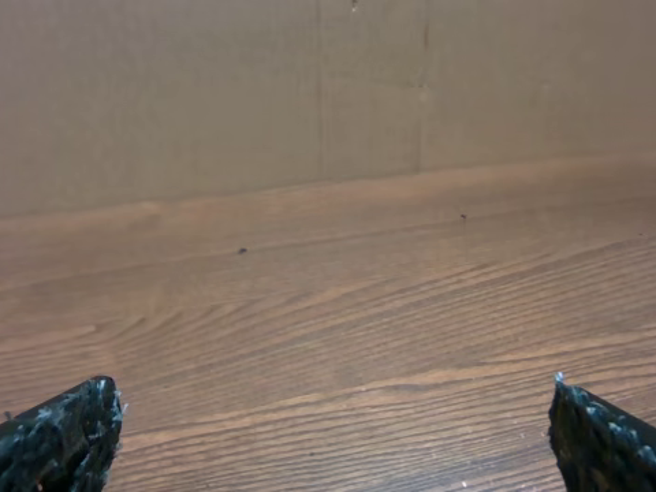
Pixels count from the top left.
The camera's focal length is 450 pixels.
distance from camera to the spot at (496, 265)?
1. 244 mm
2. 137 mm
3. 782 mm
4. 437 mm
4.
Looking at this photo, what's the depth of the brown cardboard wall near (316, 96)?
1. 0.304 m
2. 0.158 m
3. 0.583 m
3.
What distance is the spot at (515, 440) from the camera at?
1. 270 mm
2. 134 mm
1.
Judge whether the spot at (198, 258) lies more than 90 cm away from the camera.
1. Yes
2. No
2.
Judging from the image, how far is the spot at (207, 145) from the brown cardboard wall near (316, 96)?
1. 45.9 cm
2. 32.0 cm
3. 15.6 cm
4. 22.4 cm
3.
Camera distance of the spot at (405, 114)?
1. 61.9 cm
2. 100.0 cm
1.
